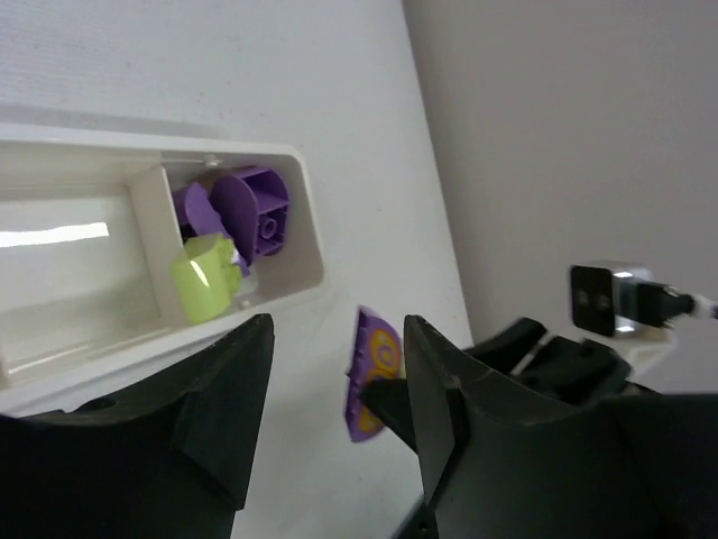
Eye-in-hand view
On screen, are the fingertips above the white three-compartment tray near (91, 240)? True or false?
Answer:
false
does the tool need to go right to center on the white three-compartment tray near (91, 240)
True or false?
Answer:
false
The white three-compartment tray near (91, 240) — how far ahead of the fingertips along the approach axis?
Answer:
approximately 7.7 cm
